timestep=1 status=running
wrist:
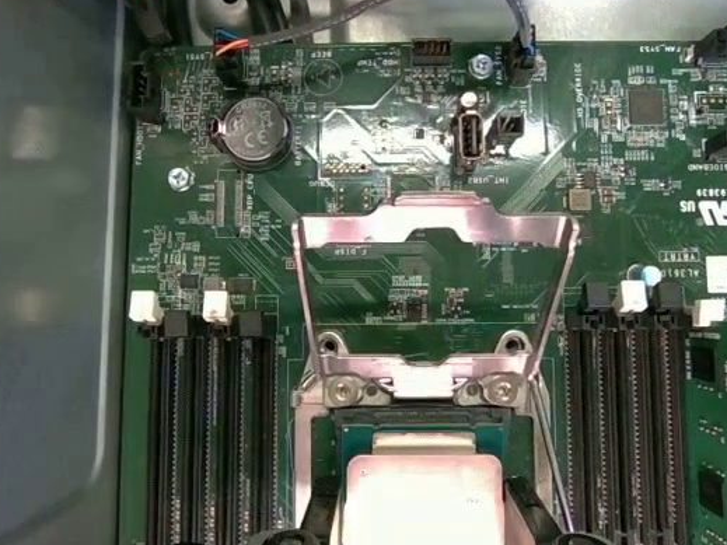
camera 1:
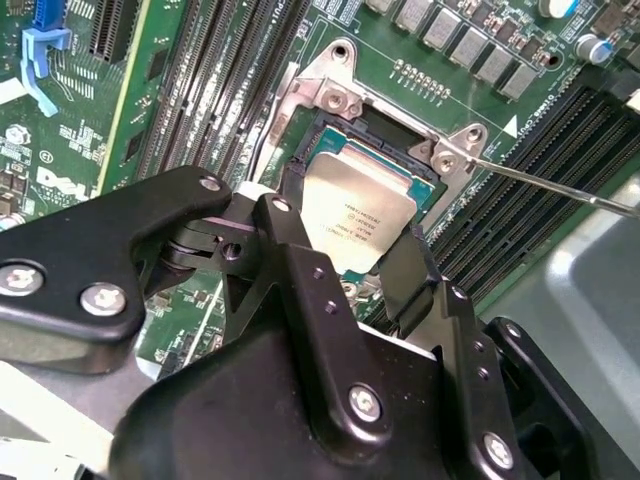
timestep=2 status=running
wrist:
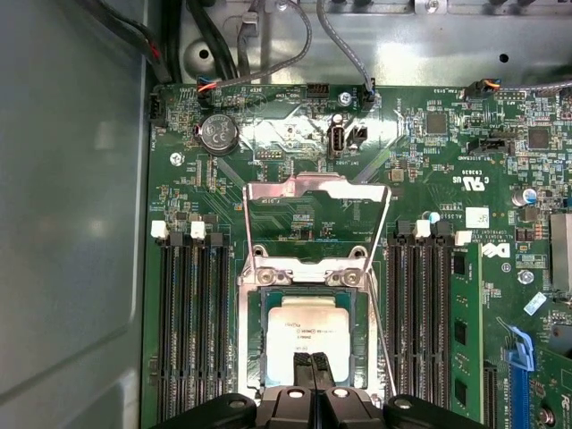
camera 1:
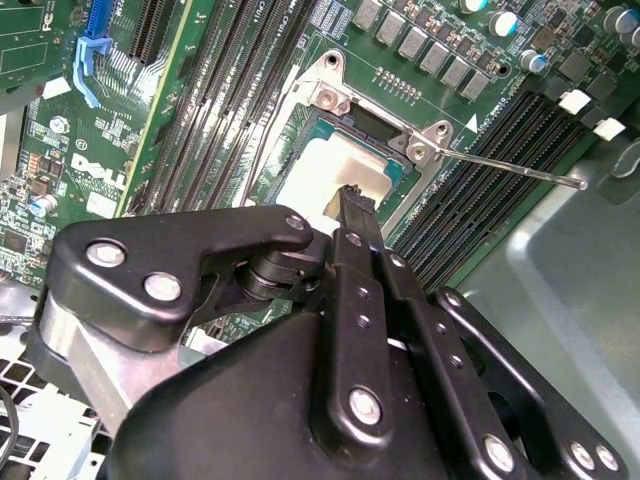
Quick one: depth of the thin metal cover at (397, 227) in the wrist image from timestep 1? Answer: roughly 121 mm
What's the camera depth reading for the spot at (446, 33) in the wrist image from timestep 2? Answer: roughly 215 mm
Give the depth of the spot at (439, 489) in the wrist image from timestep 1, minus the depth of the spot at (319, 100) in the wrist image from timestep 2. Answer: -64 mm
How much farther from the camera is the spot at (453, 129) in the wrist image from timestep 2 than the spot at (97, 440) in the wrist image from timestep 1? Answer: 37 mm
